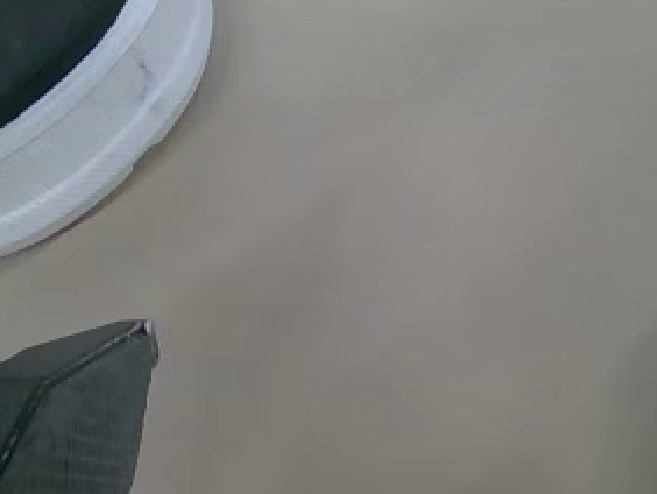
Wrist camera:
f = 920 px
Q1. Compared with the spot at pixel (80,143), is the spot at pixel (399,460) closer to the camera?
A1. yes

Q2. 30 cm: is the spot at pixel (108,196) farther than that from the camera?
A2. no

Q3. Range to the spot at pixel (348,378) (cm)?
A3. 12.7 cm

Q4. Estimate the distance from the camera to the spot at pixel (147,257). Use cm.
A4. 14.4 cm

